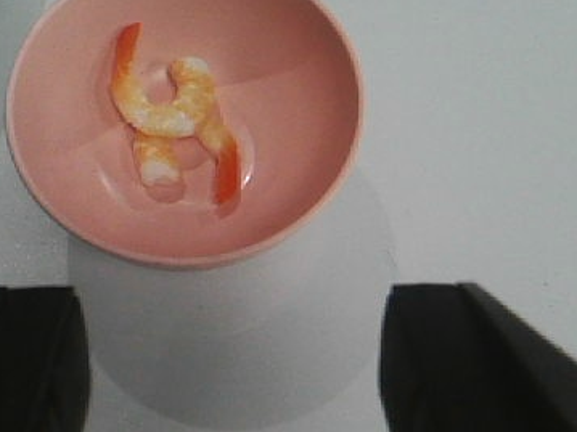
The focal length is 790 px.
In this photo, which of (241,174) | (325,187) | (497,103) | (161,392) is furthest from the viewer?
(497,103)

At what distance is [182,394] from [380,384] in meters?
0.204

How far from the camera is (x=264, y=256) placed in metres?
0.335

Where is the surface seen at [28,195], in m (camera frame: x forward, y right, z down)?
(0.337, -0.113, -0.009)

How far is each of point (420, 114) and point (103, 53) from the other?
0.145 m

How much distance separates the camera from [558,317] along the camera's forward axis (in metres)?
0.335

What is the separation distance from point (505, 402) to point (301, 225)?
0.183 m

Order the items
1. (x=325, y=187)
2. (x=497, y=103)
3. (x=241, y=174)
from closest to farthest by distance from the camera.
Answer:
(x=325, y=187) → (x=241, y=174) → (x=497, y=103)

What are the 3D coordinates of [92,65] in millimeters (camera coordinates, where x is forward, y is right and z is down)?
(325, -83, -63)

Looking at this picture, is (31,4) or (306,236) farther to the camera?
(31,4)

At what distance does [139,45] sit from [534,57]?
18.6 centimetres

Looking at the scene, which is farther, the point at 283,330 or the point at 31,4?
the point at 31,4

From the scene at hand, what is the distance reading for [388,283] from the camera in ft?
1.096

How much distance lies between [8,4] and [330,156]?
187mm

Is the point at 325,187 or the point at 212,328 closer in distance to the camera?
the point at 325,187

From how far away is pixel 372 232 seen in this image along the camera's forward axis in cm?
34.2

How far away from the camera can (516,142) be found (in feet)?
1.190

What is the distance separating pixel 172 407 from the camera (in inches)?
12.23

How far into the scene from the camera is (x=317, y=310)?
12.93 inches

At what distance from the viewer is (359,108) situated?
293 mm

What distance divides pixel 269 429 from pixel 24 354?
0.222 metres

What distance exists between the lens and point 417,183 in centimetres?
35.2

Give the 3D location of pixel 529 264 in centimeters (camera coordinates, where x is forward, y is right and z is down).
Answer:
(34.2, 9.9, 1.9)
